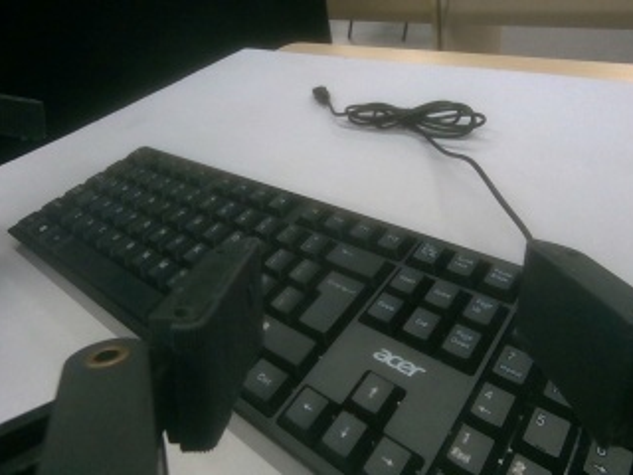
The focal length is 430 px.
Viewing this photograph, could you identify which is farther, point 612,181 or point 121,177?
point 121,177

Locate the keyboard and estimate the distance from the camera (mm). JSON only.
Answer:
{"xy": [230, 228], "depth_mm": 274}

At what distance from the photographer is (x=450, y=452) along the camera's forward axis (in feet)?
0.478

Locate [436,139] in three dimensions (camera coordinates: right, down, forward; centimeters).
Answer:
(9.8, -8.0, 34.4)

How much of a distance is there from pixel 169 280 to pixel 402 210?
0.150 meters

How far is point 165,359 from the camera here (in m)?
0.068

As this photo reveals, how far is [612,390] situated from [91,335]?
0.265 meters

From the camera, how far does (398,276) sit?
0.210m

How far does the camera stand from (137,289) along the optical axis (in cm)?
25.1

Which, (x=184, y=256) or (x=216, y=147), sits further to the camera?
(x=216, y=147)

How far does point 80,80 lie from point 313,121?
14.18 inches

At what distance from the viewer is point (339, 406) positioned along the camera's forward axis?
0.172 metres

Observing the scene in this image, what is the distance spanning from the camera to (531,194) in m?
0.267

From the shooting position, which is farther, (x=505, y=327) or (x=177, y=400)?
(x=505, y=327)

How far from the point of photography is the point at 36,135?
0.301m

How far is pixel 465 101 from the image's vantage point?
386mm

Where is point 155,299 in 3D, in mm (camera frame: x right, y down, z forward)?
(-87, 34, 241)

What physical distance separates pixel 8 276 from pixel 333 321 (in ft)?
0.849
